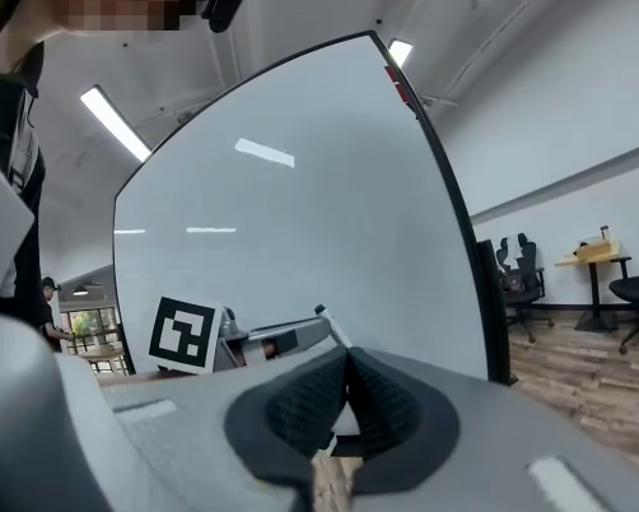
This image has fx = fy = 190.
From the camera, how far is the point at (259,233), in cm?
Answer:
About 36.7 cm.
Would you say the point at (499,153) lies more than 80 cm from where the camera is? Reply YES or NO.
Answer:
YES.
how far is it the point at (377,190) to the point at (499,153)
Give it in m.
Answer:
I get 2.758 m.
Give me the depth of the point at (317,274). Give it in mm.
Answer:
327 mm.
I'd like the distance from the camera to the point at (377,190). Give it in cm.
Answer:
29.5 cm.
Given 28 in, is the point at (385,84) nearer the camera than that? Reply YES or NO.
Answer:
YES.
